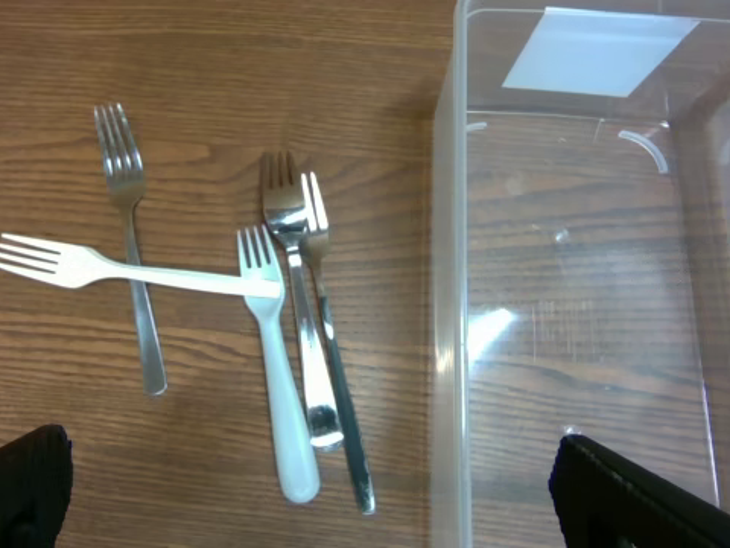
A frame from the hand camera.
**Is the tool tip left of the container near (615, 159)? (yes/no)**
Yes

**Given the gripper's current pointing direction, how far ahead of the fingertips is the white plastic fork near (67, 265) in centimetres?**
20.6

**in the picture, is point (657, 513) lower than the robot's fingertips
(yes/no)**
Yes

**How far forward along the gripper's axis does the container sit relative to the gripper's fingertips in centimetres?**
25.8

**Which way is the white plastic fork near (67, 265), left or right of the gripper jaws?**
left

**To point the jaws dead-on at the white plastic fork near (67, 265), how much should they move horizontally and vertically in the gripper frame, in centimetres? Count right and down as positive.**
(-15.3, 5.6)

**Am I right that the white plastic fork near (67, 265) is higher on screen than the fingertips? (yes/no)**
Yes

